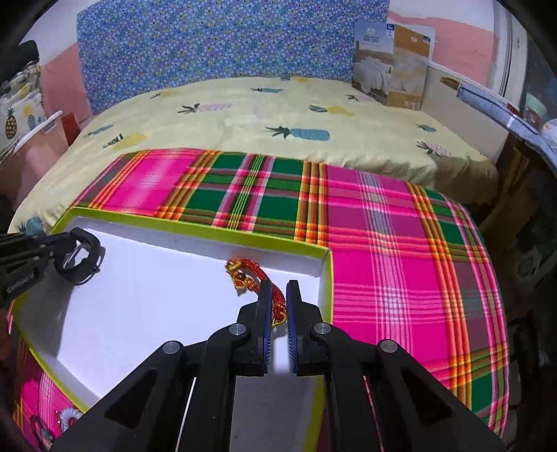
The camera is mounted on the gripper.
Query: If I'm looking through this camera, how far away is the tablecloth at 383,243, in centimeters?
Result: The tablecloth at 383,243 appears at a camera distance of 18.4 centimeters.
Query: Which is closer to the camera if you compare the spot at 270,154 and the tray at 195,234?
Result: Between the spot at 270,154 and the tray at 195,234, the one closer to the camera is the tray at 195,234.
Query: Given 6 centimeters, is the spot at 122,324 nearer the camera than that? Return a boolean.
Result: false
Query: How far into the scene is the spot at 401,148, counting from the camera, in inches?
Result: The distance from the camera to the spot at 401,148 is 20.1 inches.
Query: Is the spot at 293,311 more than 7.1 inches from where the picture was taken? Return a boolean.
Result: false
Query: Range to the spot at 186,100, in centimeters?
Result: The distance from the camera to the spot at 186,100 is 75.8 centimeters.
